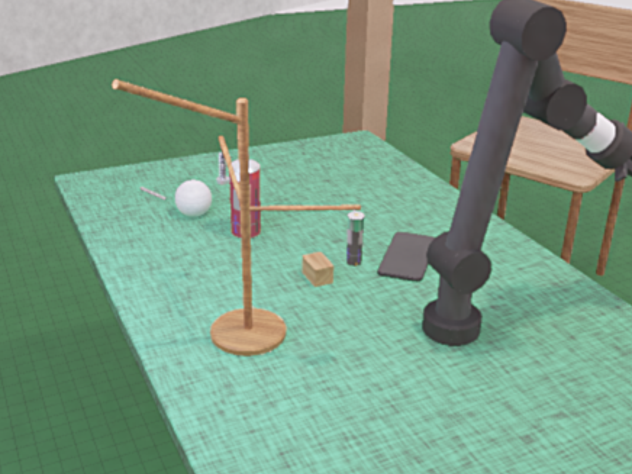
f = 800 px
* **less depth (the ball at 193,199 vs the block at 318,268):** block
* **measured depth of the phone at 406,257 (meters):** 1.35
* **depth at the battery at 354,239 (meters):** 1.03
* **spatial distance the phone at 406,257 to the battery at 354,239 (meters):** 0.34
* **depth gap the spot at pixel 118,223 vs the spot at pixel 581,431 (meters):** 0.48
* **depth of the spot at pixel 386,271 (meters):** 1.31
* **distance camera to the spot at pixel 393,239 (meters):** 1.41
